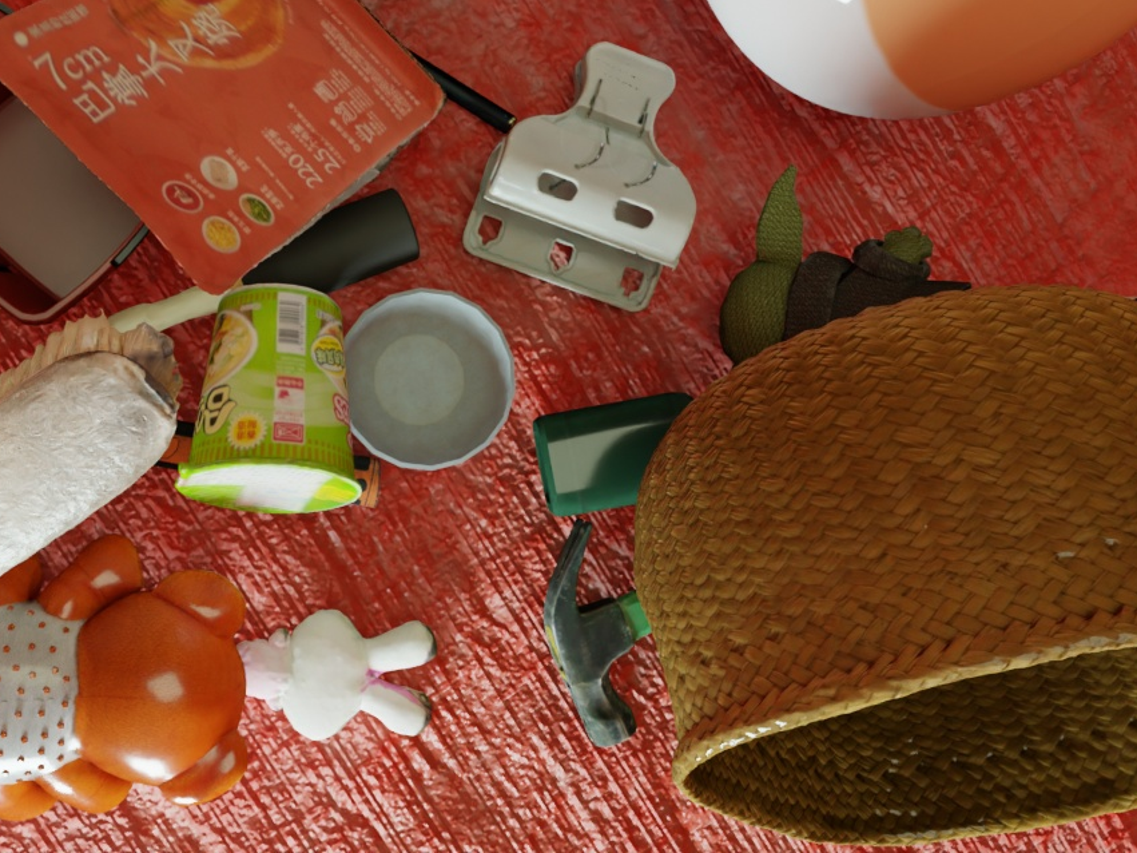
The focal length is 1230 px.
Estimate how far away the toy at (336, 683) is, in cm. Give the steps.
Edges: (241, 660), (435, 650)
Real size ≈ 11.5 cm
Size in the image = √((435 − 241)² + (660 − 650)²) = 194 px
Depth = focal length × real size ÷ size in the image = 1230 × 11.5 ÷ 194 = 72.9 cm
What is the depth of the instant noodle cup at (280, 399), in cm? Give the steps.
Edges: (269, 284), (269, 513)
Real size ≈ 12.5 cm
Size in the image = 513 − 284 = 229 px
Depth = focal length × real size ÷ size in the image = 1230 × 12.5 ÷ 229 = 67.1 cm
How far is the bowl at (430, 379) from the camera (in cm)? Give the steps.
Edges: (430, 289), (430, 471)
Real size ≈ 10.9 cm
Size in the image = 471 − 289 = 182 px
Depth = focal length × real size ÷ size in the image = 1230 × 10.9 ÷ 182 = 73.7 cm
